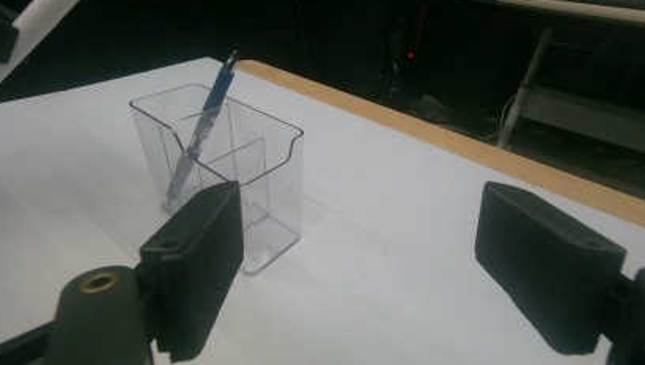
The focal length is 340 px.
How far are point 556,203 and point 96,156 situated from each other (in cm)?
49.6

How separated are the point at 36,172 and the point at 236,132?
22.9 centimetres

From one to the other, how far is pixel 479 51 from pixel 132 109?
6.196ft

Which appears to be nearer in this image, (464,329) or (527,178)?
(464,329)

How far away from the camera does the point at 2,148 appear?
1.225ft

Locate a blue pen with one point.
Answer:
(203, 125)

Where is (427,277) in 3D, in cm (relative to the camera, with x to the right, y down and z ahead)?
(8.2, 7.5, 26.8)

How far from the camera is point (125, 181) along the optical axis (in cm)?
34.3

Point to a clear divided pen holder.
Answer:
(258, 172)

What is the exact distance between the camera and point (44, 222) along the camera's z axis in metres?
0.289

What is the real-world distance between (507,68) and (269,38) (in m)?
1.154

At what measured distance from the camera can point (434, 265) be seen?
0.279 meters

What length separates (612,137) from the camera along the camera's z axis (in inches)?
57.49

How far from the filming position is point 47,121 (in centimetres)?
42.9

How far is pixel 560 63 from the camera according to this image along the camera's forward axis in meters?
1.661

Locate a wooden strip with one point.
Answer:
(463, 150)

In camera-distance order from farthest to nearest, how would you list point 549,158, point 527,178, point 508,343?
point 549,158 > point 527,178 > point 508,343

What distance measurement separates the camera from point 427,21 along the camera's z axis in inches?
78.60

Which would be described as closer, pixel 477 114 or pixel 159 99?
pixel 159 99

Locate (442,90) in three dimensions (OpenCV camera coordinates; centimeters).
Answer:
(73.1, -55.9, 206.7)
